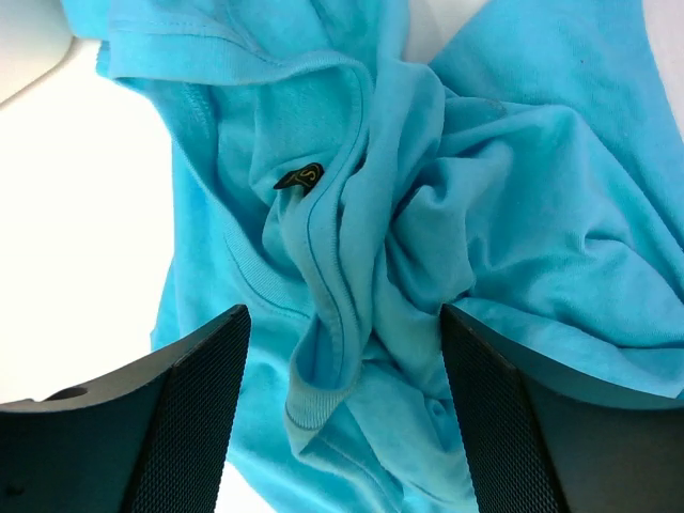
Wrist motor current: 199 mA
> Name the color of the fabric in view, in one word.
Blue
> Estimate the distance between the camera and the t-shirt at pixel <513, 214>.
Estimated at 16.0 cm.
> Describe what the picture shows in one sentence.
A crumpled turquoise-blue garment with a small black tag lies on a white surface, with two black gripper fingers reaching in from the bottom of the view.
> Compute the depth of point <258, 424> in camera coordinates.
Looks like 19.2 cm.
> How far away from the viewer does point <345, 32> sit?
Close to 17.3 cm.
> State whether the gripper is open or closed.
The gripper is open.
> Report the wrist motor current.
The wrist motor current is 199 mA.
